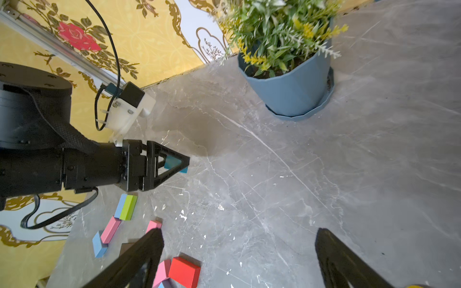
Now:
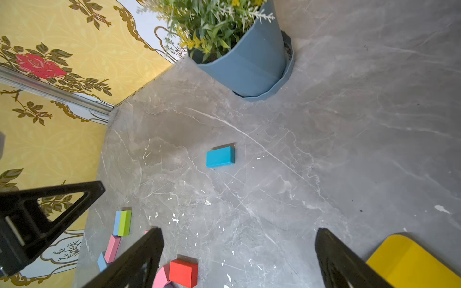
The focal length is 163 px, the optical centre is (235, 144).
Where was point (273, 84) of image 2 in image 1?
[310, 110]
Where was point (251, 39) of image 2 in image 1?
[309, 67]
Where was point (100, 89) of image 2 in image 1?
[127, 71]
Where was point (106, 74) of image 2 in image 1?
[138, 59]
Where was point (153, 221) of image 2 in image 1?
[159, 212]
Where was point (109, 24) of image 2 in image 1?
[156, 15]
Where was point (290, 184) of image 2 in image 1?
[311, 210]
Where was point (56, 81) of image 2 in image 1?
[89, 54]
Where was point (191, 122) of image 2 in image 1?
[214, 125]
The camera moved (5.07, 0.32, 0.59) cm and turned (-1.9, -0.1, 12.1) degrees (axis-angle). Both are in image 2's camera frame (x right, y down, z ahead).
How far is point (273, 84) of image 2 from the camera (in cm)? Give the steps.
In image 1: (310, 110)
Lens distortion: small
Without the rotation = (310, 110) rotated by (1.9, 0.1, -12.1) degrees = (302, 89)
Parallax in x = 302 − 273 = 29 px
Pixels from centre = 302 − 235 = 67 px
Depth = (focal length × move right − pixels from centre × move ahead) ÷ parallax = (163 × 5.07 − 67 × 0.59) ÷ 29 = (826.41 − 39.53) ÷ 29 = 786.88 ÷ 29 = 27.1 cm
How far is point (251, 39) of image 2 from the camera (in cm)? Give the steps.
In image 1: (309, 67)
Lens distortion: small, but non-square pixels can throw off triangulation
Depth by eye ≈ 19.3 cm
